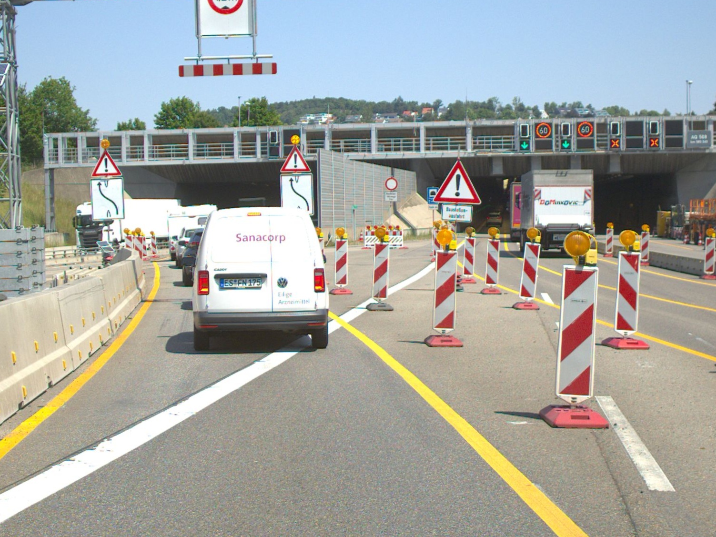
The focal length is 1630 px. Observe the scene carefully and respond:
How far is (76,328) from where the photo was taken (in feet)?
59.2

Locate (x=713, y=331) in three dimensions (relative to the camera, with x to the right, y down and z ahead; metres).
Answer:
(5.41, 0.95, 24.94)

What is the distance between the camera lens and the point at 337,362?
1911 centimetres

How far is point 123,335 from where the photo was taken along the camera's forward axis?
75.9ft

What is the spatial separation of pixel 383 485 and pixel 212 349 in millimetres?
10862

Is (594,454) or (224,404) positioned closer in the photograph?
(594,454)

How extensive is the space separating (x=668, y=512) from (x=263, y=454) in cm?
331

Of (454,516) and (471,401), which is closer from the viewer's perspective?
(454,516)

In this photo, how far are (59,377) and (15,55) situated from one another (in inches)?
727

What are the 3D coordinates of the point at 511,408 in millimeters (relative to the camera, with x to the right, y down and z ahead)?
(1352, 1217, 14391)

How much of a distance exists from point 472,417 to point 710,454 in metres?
2.62

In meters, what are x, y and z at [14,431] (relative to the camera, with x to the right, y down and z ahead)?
(-2.68, 1.26, 12.69)

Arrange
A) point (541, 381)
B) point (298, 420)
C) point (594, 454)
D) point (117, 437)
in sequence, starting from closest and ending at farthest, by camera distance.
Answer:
point (594, 454)
point (117, 437)
point (298, 420)
point (541, 381)

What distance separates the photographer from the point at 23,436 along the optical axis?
1228 centimetres

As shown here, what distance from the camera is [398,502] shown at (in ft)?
30.9

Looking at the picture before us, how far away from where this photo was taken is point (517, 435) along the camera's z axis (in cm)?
1248

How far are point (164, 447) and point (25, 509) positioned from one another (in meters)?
2.42

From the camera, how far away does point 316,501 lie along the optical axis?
369 inches

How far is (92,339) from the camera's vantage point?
62.5ft

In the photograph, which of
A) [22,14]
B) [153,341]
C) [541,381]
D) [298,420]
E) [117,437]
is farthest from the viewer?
[22,14]

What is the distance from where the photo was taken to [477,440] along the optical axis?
12028mm

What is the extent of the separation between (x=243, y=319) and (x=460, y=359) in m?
2.73
